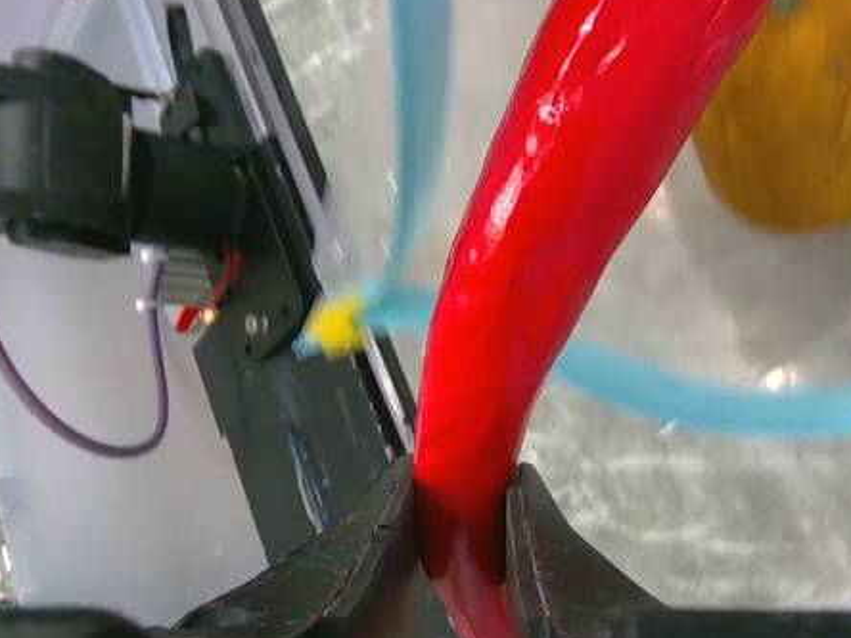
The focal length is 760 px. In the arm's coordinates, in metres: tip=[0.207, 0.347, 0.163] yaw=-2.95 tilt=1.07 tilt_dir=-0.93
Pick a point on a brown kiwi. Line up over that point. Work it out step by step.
Brown kiwi: pixel (809, 133)
Spot straight below the gripper: (744, 447)
Error right in the picture ≈ 0.046 m
Error up in the picture ≈ 0.079 m
Picture right, in the arm's axes = (cos(yaw), sin(yaw)) = (cos(-2.95), sin(-2.95)) = (-0.982, -0.190)
Picture up, in the arm's axes = (-sin(yaw), cos(yaw)) = (0.190, -0.982)
Move = error right · picture right + error up · picture up = 0.046 · (-0.982, -0.190) + 0.079 · (0.190, -0.982) = (-0.030, -0.086) m
Goal = tip + move = (0.207, 0.347) + (-0.030, -0.086) = (0.177, 0.261) m
Length of the move = √((-0.030)² + (-0.086)²) = 0.091 m
Lined up already (within 0.02 m)? 0.091 ≥ 0.02, so no
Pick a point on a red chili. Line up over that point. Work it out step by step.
Red chili: pixel (656, 8)
Spot straight below the gripper: (744, 447)
Error right in the picture ≈ 0.056 m (as if seen from straight overhead; perspective puts the point's pixel left of the landing spot)
Error up in the picture ≈ 0.066 m
Picture right, in the arm's axes = (cos(yaw), sin(yaw)) = (cos(-2.95), sin(-2.95)) = (-0.982, -0.190)
Picture up, in the arm's axes = (-sin(yaw), cos(yaw)) = (0.190, -0.982)
Move = error right · picture right + error up · picture up = 0.056 · (-0.982, -0.190) + 0.066 · (0.190, -0.982) = (-0.042, -0.075) m
Goal = tip + move = (0.207, 0.347) + (-0.042, -0.075) = (0.165, 0.272) m
Length of the move = √((-0.042)² + (-0.075)²) = 0.086 m
Lined up already (within 0.02 m)? 0.086 ≥ 0.02, so no
